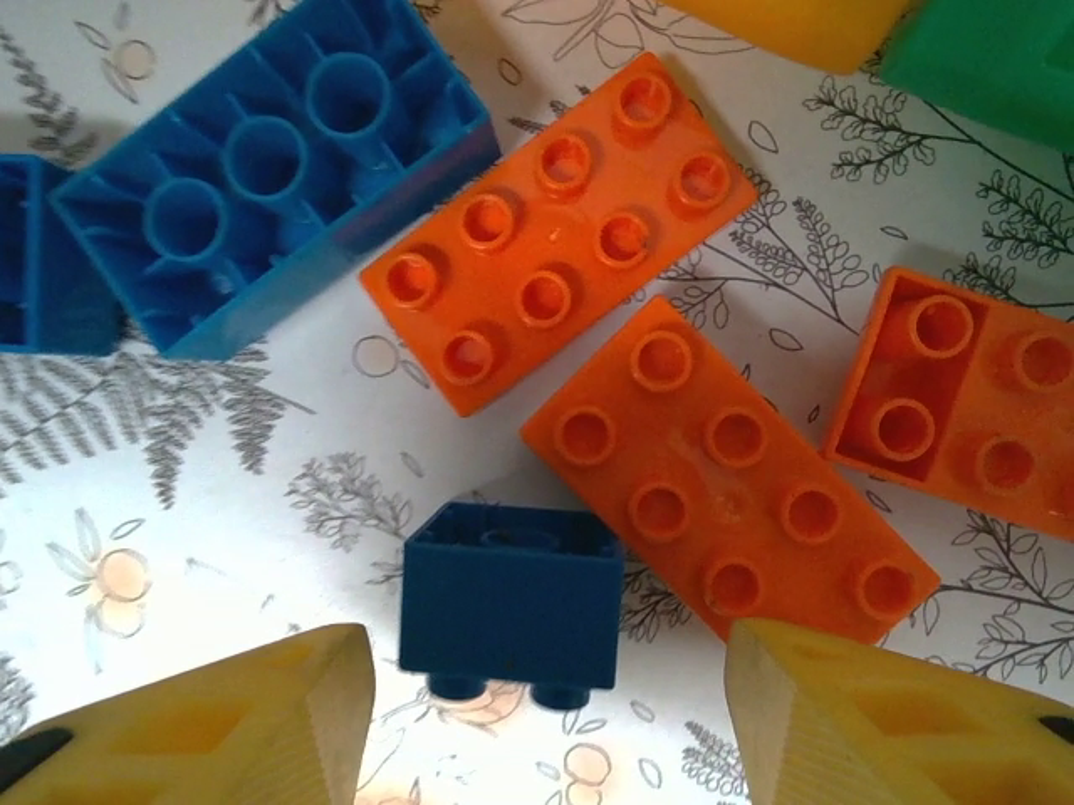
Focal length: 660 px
The blue brick at (x=341, y=124) lands on which side, left or right, if the image is flipped top-to-bottom?
=> left
If this photo were flipped vertically, which side of the blue brick at (x=341, y=124) would the red-orange brick at (x=628, y=180) appear on, left or right?
=> right
